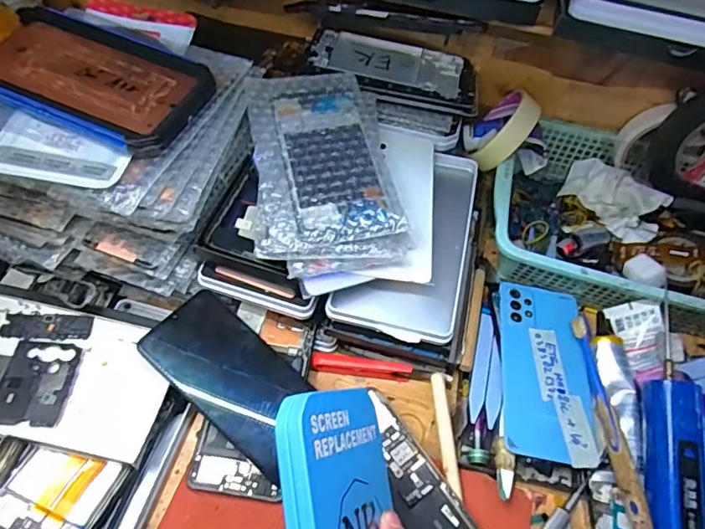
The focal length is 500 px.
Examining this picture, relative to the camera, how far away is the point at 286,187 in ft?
1.223

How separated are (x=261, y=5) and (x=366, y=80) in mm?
144

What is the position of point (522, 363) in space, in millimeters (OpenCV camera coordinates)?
(143, 83, 418)

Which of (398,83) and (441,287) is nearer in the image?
(441,287)

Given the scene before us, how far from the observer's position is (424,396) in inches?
16.90

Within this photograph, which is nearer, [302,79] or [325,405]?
[325,405]

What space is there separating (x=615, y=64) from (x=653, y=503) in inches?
14.58

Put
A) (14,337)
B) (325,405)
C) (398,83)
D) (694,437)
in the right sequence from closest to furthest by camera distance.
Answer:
1. (325,405)
2. (694,437)
3. (14,337)
4. (398,83)

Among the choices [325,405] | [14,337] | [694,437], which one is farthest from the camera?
[14,337]

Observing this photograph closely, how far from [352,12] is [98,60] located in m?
0.205

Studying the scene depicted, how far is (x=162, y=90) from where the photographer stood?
1.215ft

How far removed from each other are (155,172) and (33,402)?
19.0cm

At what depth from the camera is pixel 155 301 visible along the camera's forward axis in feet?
1.425

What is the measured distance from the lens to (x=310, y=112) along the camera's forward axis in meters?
0.412

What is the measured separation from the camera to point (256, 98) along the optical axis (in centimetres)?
41.7

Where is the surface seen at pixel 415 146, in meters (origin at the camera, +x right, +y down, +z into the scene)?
(0.058, -0.108, 0.458)

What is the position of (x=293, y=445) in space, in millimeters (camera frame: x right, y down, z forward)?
(-27, 83, 229)

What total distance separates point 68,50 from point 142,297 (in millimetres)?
202

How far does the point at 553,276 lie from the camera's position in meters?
0.450

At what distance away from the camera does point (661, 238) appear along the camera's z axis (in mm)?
464

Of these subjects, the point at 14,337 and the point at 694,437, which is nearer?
the point at 694,437

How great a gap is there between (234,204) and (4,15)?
219 mm

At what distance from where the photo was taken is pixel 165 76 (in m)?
0.378
